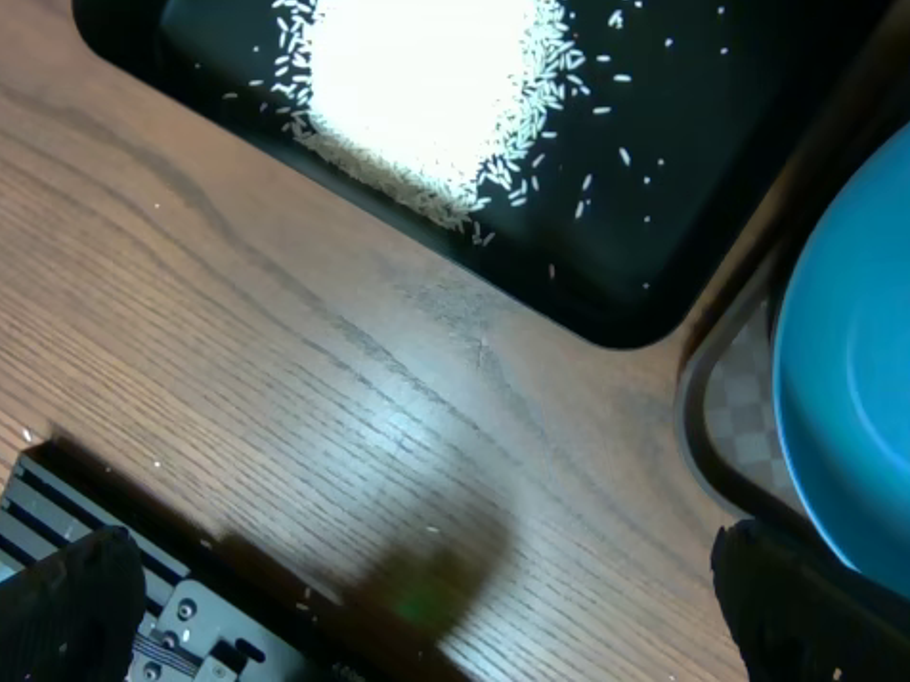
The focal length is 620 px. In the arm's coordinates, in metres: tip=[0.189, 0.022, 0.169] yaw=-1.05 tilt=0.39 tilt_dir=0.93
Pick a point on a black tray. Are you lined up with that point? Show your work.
Black tray: at (714, 109)
Spot straight below the gripper: (488, 377)
Gap right in the image ≈ 0.086 m
Gap up in the image ≈ 0.110 m
Image right, in the arm's axes = (cos(yaw), sin(yaw)) = (cos(-1.05), sin(-1.05)) = (0.498, -0.867)
Image up, in the arm's axes = (-sin(yaw), cos(yaw)) = (0.867, 0.498)
Move = gap right × image right + gap up × image up = 0.086 × (0.498, -0.867) + 0.110 × (0.867, 0.498) = (0.138, -0.020) m
New position = tip + move = (0.189, 0.022) + (0.138, -0.020) = (0.327, 0.002) m
Distance to move = √(0.138² + (-0.020)²) = 0.139 m
Lined up (within 0.02 m)? 0.139 ≥ 0.02, so no
